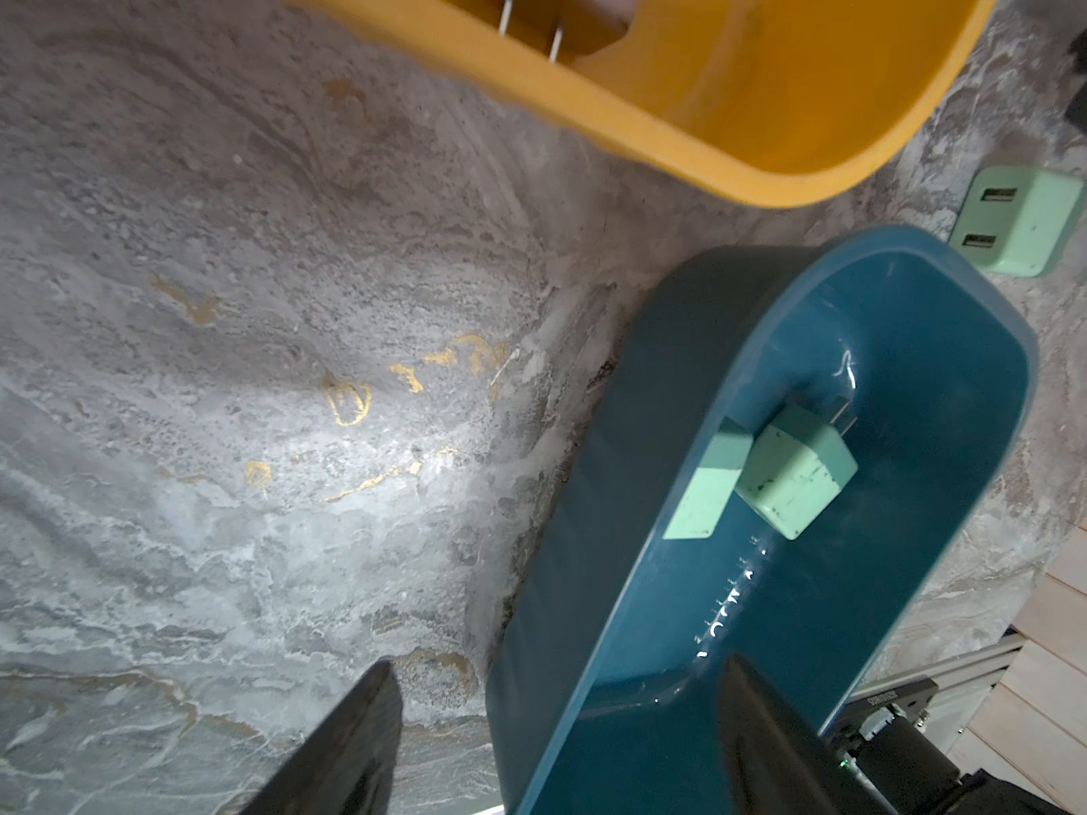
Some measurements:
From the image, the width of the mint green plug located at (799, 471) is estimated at 1.8 inches.
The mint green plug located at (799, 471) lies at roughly 7.5 inches from the camera.
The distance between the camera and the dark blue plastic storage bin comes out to 7.4 inches.
